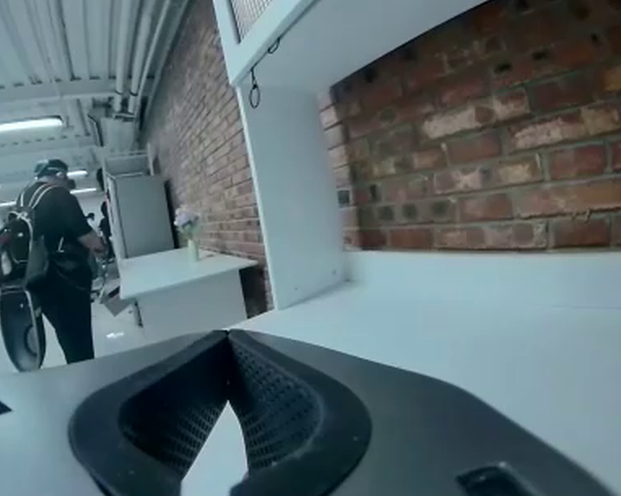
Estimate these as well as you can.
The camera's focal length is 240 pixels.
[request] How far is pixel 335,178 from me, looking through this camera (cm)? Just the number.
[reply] 70.8
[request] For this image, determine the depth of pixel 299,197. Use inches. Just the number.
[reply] 21.7
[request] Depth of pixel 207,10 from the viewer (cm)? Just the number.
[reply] 89.5
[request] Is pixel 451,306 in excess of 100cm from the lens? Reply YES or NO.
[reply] NO
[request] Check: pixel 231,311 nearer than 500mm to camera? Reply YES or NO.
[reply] NO
